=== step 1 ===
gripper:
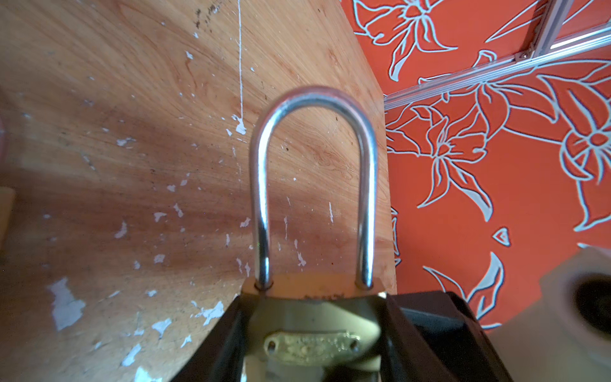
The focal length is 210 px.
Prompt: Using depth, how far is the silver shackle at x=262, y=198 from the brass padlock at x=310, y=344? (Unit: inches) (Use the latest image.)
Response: 2.0

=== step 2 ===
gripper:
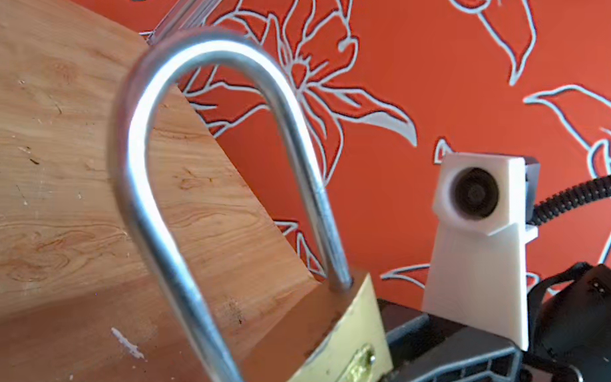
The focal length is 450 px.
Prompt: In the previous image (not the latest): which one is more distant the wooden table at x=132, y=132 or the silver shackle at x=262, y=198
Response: wooden table

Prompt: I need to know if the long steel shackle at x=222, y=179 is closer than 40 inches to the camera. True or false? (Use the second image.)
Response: true

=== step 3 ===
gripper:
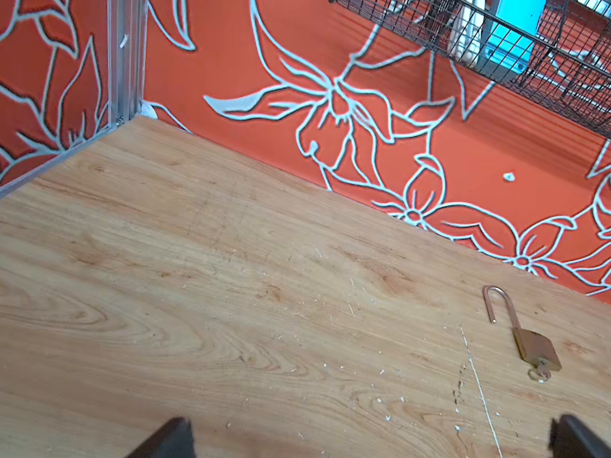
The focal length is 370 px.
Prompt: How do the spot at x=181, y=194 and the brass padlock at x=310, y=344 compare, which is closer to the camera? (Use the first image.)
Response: brass padlock at x=310, y=344

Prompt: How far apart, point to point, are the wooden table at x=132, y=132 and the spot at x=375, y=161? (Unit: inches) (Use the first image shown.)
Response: 5.2

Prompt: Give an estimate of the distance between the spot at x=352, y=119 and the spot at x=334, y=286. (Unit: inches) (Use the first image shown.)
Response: 2.3

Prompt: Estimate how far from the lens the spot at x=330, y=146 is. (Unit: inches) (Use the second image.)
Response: 28.7

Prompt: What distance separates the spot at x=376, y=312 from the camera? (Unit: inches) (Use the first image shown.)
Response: 3.2

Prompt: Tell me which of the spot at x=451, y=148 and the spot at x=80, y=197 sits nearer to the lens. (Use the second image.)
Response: spot at x=80, y=197

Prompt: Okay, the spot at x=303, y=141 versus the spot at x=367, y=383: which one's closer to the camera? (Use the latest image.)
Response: spot at x=367, y=383

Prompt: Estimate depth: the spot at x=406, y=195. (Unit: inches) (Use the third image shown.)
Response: 25.0

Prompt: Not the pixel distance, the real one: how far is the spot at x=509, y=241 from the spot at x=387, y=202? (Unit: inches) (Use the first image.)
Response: 11.8

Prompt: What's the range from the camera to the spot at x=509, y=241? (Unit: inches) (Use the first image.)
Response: 21.0

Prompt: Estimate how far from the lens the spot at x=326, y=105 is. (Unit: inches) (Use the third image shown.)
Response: 23.1

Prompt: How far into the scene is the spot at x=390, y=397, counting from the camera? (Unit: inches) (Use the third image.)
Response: 14.6

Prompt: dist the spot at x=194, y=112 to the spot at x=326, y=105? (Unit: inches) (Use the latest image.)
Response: 8.7

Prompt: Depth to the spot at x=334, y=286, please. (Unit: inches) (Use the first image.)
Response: 3.3

